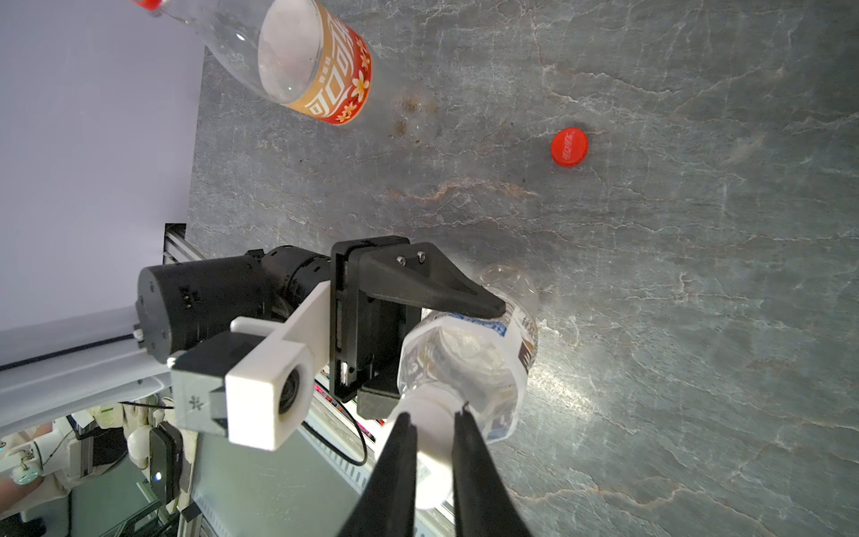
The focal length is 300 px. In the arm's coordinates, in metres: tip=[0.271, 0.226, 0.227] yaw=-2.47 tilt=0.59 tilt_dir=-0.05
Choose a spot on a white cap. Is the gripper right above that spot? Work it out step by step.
White cap: pixel (431, 403)
Where the gripper would land: (436, 429)
Offset right in the picture ≈ -0.004 m
Offset up in the picture ≈ 0.005 m
Picture right, in the arm's axes = (cos(yaw), sin(yaw)) = (cos(-2.47), sin(-2.47)) = (-0.783, -0.622)
Picture up, in the arm's axes = (-sin(yaw), cos(yaw)) = (0.622, -0.783)
Move = offset right · picture right + offset up · picture up = -0.004 · (-0.783, -0.622) + 0.005 · (0.622, -0.783) = (0.006, -0.001) m
Goal = tip + move = (0.271, 0.226) + (0.006, -0.001) = (0.277, 0.225) m
Distance to move = √(0.006² + (-0.001)²) = 0.006 m
Lined up (within 0.02 m)? 0.006 < 0.02, so yes
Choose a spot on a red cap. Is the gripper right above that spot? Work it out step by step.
Red cap: pixel (571, 140)
Where the gripper would land: (436, 429)
Offset right in the picture ≈ 0.026 m
Offset up in the picture ≈ 0.130 m
Picture right, in the arm's axes = (cos(yaw), sin(yaw)) = (cos(-2.47), sin(-2.47)) = (-0.783, -0.622)
Picture up, in the arm's axes = (-sin(yaw), cos(yaw)) = (0.622, -0.783)
Move = offset right · picture right + offset up · picture up = 0.026 · (-0.783, -0.622) + 0.130 · (0.622, -0.783) = (0.061, -0.118) m
Goal = tip + move = (0.271, 0.226) + (0.061, -0.118) = (0.332, 0.108) m
Distance to move = √(0.061² + (-0.118)²) = 0.133 m
Lined up (within 0.02 m)? 0.133 ≥ 0.02, so no
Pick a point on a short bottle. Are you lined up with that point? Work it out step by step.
Short bottle: pixel (291, 51)
Where the gripper would land: (436, 429)
Offset right in the picture ≈ -0.115 m
Offset up in the picture ≈ 0.154 m
Picture right, in the arm's axes = (cos(yaw), sin(yaw)) = (cos(-2.47), sin(-2.47)) = (-0.783, -0.622)
Picture up, in the arm's axes = (-sin(yaw), cos(yaw)) = (0.622, -0.783)
Move = offset right · picture right + offset up · picture up = -0.115 · (-0.783, -0.622) + 0.154 · (0.622, -0.783) = (0.186, -0.049) m
Goal = tip + move = (0.271, 0.226) + (0.186, -0.049) = (0.457, 0.177) m
Distance to move = √(0.186² + (-0.049)²) = 0.192 m
Lined up (within 0.02 m)? 0.192 ≥ 0.02, so no
